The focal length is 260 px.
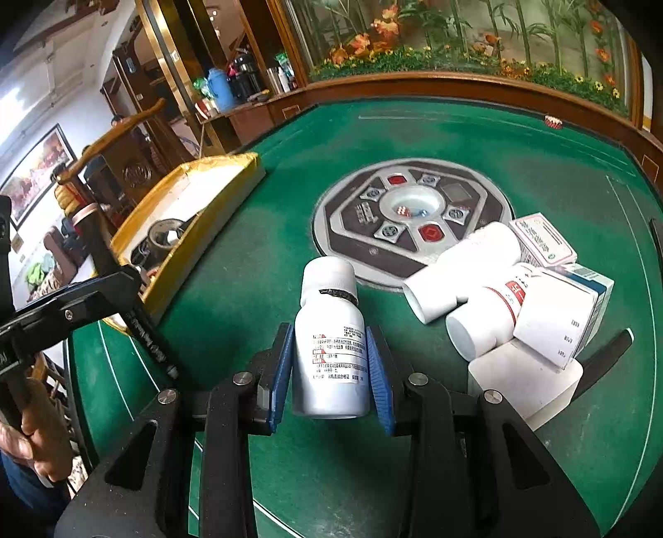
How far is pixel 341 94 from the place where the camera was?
120.7cm

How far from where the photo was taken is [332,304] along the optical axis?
114 mm

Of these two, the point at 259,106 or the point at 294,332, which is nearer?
the point at 294,332

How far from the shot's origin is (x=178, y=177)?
1.249 feet

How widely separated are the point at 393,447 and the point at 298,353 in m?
0.076

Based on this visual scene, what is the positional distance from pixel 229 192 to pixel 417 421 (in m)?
0.310

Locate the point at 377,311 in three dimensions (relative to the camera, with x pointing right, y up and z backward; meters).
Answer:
(0.033, -0.028, -0.168)

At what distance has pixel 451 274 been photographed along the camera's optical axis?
0.454ft

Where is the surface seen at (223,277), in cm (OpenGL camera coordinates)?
(-10.0, -0.6, -23.0)

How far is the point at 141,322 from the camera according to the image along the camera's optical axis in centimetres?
10.3

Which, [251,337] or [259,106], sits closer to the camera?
[251,337]

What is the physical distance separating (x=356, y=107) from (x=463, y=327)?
22.62 inches

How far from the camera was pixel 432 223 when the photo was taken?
20.7cm

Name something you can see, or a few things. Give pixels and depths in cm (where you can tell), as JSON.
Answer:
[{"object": "white pill bottle", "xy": [330, 339], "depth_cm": 10.1}, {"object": "yellow box", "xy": [216, 195]}, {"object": "round control panel", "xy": [410, 215], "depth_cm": 22.0}]

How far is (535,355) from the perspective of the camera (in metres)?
0.087

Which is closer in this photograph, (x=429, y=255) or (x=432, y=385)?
(x=432, y=385)

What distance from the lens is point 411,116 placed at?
0.405 m

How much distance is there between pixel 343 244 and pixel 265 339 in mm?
101
